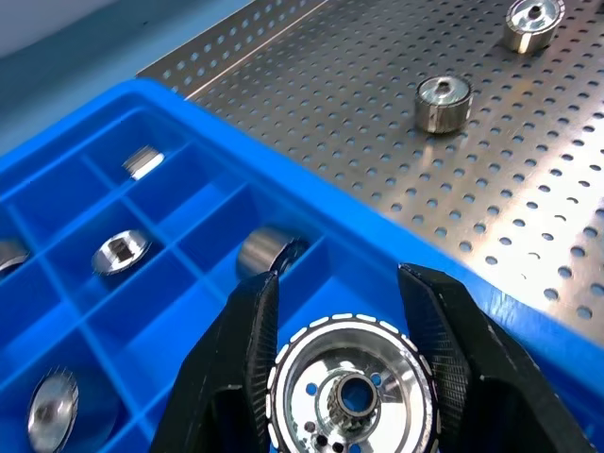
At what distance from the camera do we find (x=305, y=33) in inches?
15.64

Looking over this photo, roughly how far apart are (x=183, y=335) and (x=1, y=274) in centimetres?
11.6

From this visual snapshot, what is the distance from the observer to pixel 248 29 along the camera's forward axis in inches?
15.01

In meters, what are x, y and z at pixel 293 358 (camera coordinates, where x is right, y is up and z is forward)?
(-0.002, -0.030, 0.085)

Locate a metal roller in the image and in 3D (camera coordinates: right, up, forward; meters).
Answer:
(351, 393), at (0.011, -0.036, 0.081)

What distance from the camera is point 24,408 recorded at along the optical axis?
16.8 centimetres

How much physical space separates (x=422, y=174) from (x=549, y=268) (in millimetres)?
94

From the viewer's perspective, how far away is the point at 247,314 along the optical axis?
81mm

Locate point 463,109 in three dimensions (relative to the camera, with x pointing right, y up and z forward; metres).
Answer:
(0.116, 0.086, 0.261)

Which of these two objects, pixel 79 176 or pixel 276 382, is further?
pixel 79 176

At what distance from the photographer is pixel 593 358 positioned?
0.343ft

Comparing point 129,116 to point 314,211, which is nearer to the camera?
point 314,211

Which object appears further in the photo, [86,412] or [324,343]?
[86,412]

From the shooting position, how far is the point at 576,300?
0.18m

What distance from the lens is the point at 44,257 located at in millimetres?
203

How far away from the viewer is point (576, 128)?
24.6 centimetres

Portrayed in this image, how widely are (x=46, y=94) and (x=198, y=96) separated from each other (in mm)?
154

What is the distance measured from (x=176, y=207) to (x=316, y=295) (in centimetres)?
12.1
